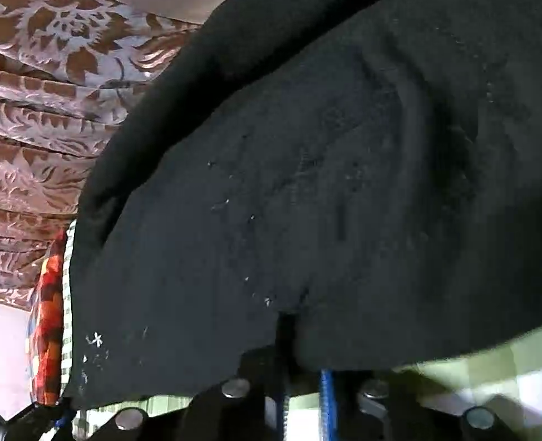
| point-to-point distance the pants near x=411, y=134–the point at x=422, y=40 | 1.8 inches. |
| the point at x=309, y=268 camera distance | 4.8 inches. |
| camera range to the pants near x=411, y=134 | 3.9 inches. |
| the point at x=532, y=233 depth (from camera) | 2.6 inches. |
